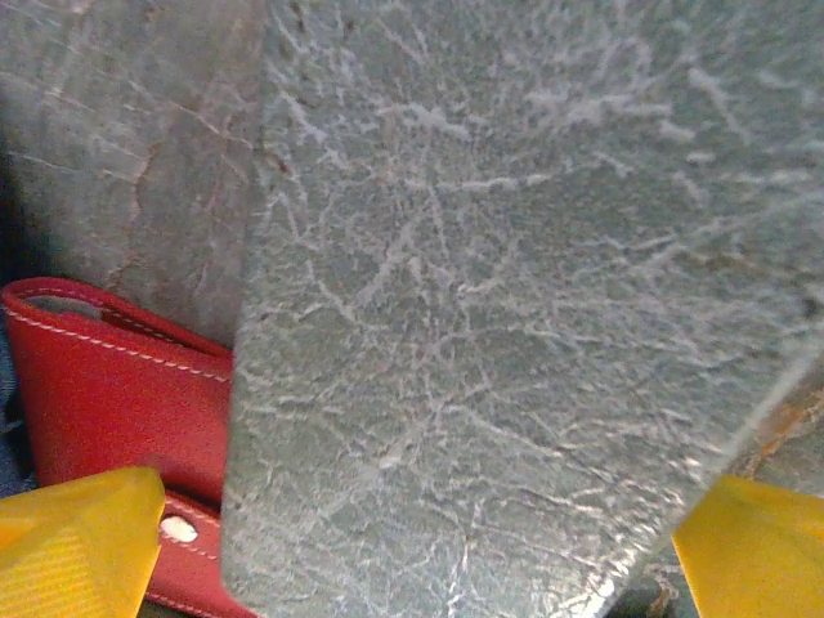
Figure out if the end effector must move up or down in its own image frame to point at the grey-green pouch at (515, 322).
up
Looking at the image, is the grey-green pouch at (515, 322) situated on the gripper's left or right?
right
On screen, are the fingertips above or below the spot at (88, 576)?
above
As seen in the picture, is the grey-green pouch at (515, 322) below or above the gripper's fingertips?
above
